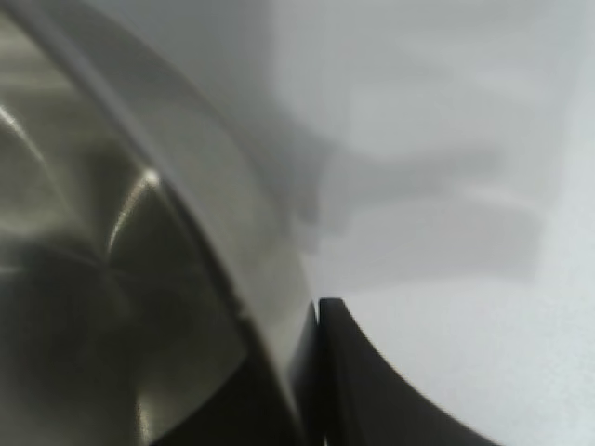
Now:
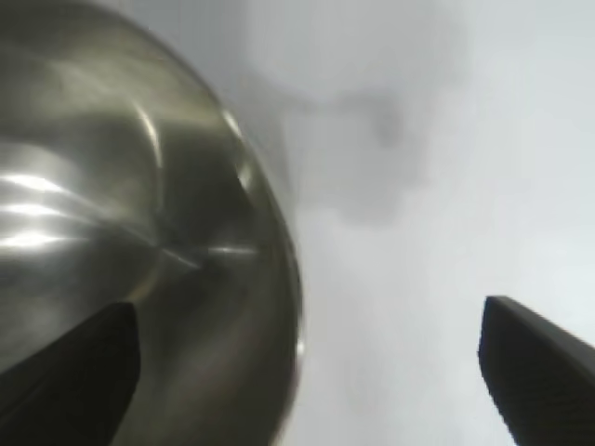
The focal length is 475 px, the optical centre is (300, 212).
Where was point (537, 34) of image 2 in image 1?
out of view
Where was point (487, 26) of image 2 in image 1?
out of view
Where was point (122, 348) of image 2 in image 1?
on the gripper
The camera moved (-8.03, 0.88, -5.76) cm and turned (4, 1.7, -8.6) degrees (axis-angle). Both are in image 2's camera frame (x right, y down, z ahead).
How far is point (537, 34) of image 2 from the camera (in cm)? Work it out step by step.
In image 1: out of view, so can't triangulate
Depth by eye ≈ 20.3 cm
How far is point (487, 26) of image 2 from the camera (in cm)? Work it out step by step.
In image 1: out of view, so can't triangulate
Depth by eye ≈ 20.7 cm
